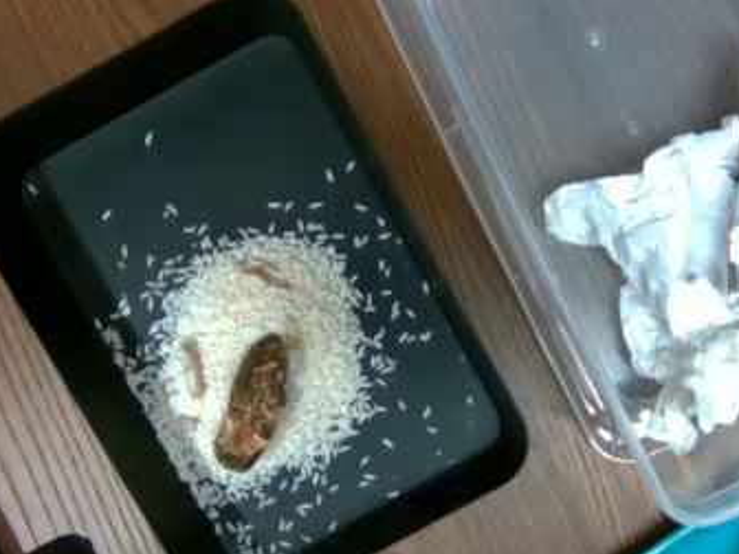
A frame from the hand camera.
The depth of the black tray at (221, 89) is 0.368 metres.
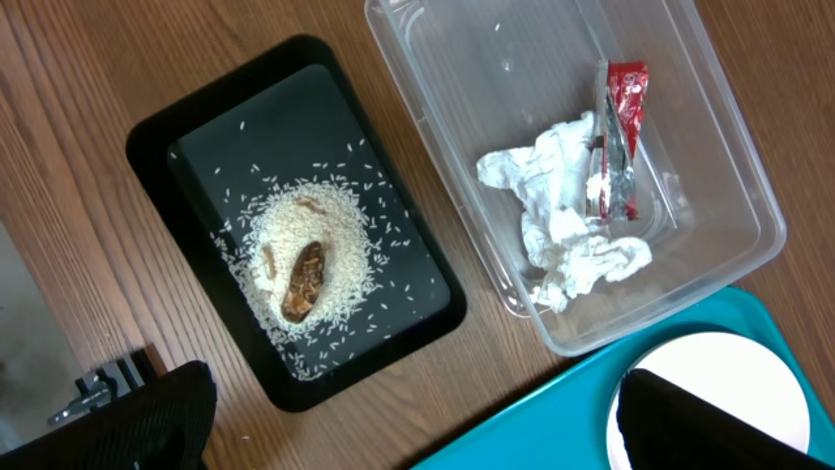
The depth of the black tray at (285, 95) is 0.368 metres.
